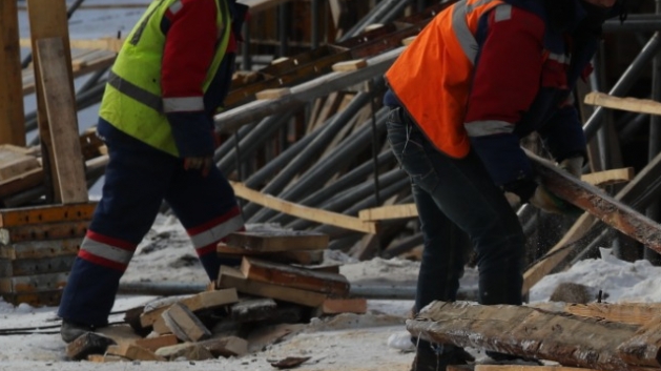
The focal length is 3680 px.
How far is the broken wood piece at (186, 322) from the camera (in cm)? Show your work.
Edges: (168, 306), (199, 341)
Actual size ≈ 21.6 cm
Size in pixels = √((199 − 168)² + (341 − 306)²) = 47 px
Distance = focal length × actual size ÷ size in pixels = 3680 × 21.6 ÷ 47 = 1691.2 cm
